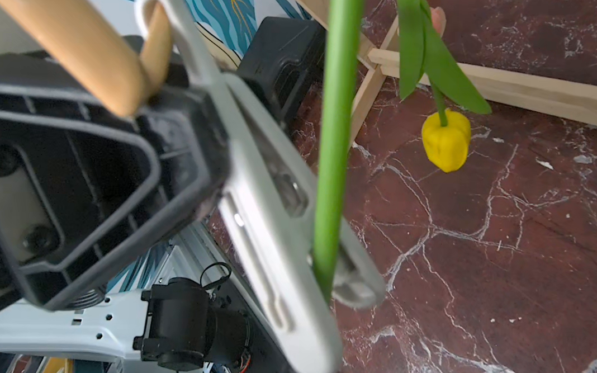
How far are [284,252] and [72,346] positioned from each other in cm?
42.0

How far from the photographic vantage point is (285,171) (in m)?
0.086

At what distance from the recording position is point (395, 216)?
43.0cm

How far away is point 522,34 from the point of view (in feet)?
1.272

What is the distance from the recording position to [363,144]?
0.500 metres

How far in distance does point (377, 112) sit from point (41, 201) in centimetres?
44.6

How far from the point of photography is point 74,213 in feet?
0.348

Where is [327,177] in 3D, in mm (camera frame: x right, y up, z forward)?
(5, 2, 70)

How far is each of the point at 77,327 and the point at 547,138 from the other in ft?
1.619

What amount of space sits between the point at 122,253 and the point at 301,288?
1.88 inches

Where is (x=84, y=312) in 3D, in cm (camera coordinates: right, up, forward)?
(-22.5, -12.2, 41.0)

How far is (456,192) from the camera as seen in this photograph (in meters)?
0.388

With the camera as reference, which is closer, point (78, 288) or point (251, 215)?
point (251, 215)

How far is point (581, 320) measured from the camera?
0.286 metres

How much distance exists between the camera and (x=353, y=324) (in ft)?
1.395

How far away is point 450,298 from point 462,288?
1.4cm

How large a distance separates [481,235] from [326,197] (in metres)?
0.335

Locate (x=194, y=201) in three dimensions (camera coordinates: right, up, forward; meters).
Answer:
(-0.021, -0.003, 0.077)

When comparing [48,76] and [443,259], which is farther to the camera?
[443,259]

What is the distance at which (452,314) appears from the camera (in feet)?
1.160

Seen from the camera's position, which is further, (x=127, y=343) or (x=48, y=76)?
(x=127, y=343)

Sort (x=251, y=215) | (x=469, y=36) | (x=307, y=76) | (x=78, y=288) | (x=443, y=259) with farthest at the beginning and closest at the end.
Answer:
1. (x=307, y=76)
2. (x=469, y=36)
3. (x=443, y=259)
4. (x=78, y=288)
5. (x=251, y=215)

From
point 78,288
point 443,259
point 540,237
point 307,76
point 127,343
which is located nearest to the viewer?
point 78,288
